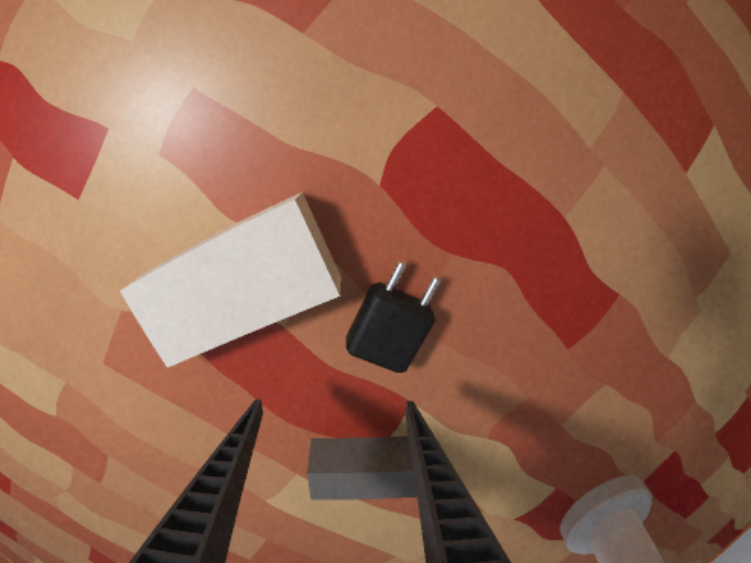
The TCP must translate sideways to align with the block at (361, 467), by 1.3 cm right.
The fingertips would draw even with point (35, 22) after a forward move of 4.2 cm.
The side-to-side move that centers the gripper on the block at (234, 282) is 4.4 cm left.
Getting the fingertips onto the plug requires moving 2.7 cm right, 2.8 cm up and 2.9 cm forward.
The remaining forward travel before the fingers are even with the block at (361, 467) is 2.3 cm.
